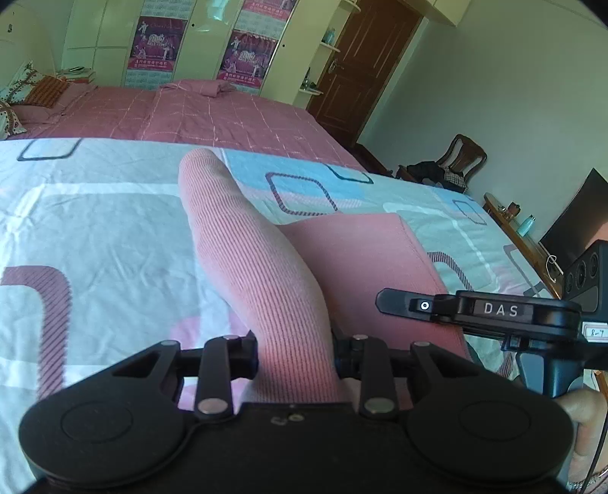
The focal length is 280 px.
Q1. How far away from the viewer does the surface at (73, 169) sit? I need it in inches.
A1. 10.8

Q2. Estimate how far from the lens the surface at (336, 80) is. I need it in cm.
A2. 261.3

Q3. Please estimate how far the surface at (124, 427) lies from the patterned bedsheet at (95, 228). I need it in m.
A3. 0.264

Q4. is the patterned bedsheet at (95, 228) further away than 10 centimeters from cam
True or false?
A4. True.

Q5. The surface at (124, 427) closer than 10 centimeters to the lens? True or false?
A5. True.

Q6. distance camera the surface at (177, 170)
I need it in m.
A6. 0.353

